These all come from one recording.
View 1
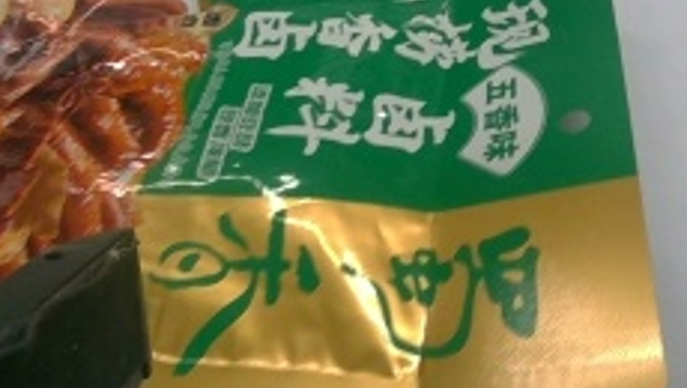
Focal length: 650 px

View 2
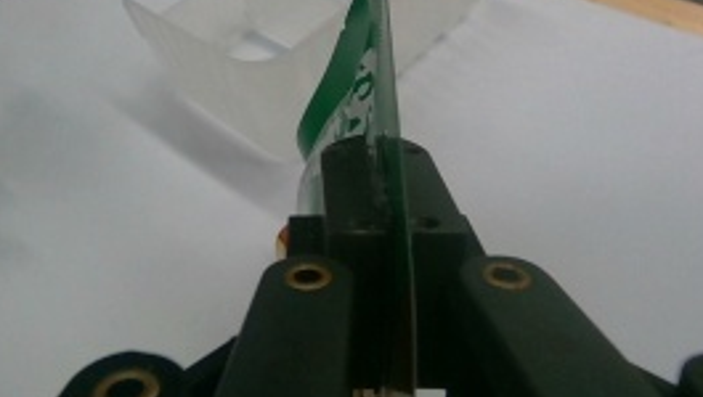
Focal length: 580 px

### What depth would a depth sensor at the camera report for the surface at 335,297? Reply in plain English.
Maybe 0.069 metres.

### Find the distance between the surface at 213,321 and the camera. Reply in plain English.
About 0.301 metres from the camera.

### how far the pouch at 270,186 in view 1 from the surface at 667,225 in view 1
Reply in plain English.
Looks like 0.110 metres.

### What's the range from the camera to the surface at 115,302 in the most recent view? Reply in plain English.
Around 0.311 metres.

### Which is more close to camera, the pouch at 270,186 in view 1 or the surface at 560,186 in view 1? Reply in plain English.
The surface at 560,186 in view 1 is nearer the lens.

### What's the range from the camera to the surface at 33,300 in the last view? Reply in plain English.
0.316 metres from the camera.

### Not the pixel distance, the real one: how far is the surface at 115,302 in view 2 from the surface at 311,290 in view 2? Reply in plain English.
Around 0.274 metres.

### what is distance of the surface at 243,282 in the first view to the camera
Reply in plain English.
The camera is 0.167 metres from the surface at 243,282 in the first view.

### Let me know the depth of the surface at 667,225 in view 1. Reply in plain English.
It's 0.172 metres away.

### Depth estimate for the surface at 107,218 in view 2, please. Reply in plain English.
It's about 0.345 metres away.

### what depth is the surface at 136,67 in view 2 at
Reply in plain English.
The camera is 0.424 metres from the surface at 136,67 in view 2.

